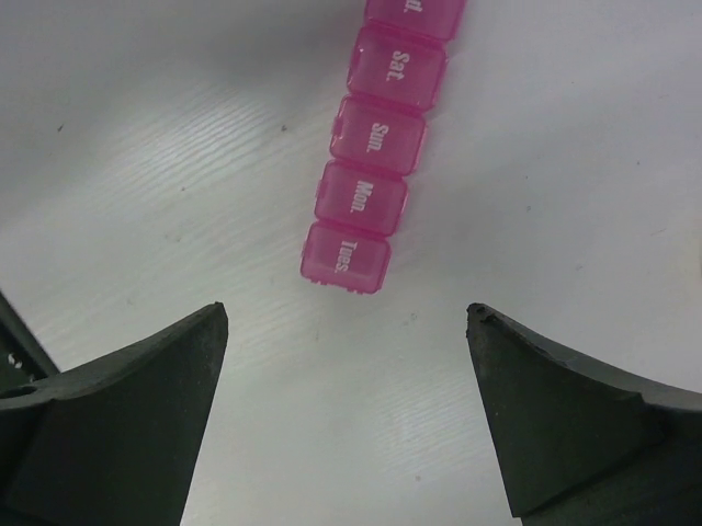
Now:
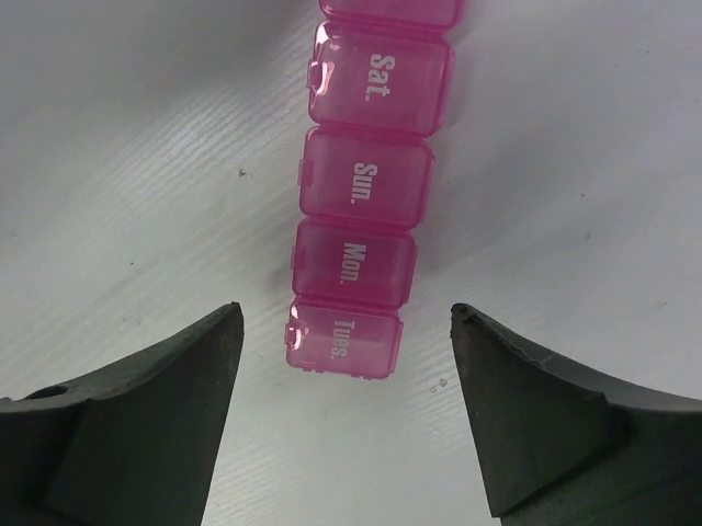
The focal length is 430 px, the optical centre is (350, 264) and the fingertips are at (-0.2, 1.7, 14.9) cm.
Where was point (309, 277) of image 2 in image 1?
[327, 205]
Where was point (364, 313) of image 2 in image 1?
[365, 238]
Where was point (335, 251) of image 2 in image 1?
[350, 186]
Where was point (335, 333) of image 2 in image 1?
[340, 251]
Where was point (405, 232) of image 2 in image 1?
[401, 178]
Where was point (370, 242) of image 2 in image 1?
[376, 182]
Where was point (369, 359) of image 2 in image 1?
[363, 277]
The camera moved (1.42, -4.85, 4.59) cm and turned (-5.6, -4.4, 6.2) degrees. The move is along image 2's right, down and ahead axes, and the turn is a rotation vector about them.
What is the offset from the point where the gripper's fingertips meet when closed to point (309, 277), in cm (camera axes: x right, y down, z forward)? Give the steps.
In image 1: (327, 205)
Lens distortion: small
With the camera's turn undone = (327, 205) rotated by (5.6, 4.4, -6.2) degrees = (351, 163)
Shift in y = 163 − 277 = -114 px
Pixels from centre = 163 − 264 = -101 px
Depth = (focal length × move down − pixels from centre × move ahead) ÷ shift = (430 × (-4.85) − (-101) × 4.59) ÷ (-114) = (-2085.5 − (-463.59)) ÷ (-114) = -1621.91 ÷ (-114) = 14.2 cm
Right of the camera = (x − centre x) × depth ÷ focal length = (309 − 350) × 14.2 ÷ 430 = -1.4 cm
Down from the camera = (y − centre y) × depth ÷ focal length = (277 − 264) × 14.2 ÷ 430 = 0.4 cm
Offset = (right, down, depth) − fingertips = (-1.4, 0.4, 14.2) − (-0.2, 1.7, 14.9) = (-1.2, -1.3, -0.7) cm
Would the fingertips close on that exact spot? maybe
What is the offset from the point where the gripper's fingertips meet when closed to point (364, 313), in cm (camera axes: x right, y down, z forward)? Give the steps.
In image 1: (365, 238)
Lens distortion: small
With the camera's turn undone = (365, 238) rotated by (5.6, 4.4, -6.2) degrees = (393, 192)
Shift in y = 192 − 313 = -121 px
Pixels from centre = 192 − 264 = -72 px
Depth = (focal length × move down − pixels from centre × move ahead) ÷ shift = (430 × (-4.85) − (-72) × 4.59) ÷ (-121) = (-2085.5 − (-330.48)) ÷ (-121) = -1755.02 ÷ (-121) = 14.5 cm
Right of the camera = (x − centre x) × depth ÷ focal length = (364 − 350) × 14.5 ÷ 430 = 0.5 cm
Down from the camera = (y − centre y) × depth ÷ focal length = (313 − 264) × 14.5 ÷ 430 = 1.7 cm
Offset = (right, down, depth) − fingertips = (0.5, 1.7, 14.5) − (-0.2, 1.7, 14.9) = (0.7, 0.0, -0.4) cm
Would the fingertips close on that exact spot? yes
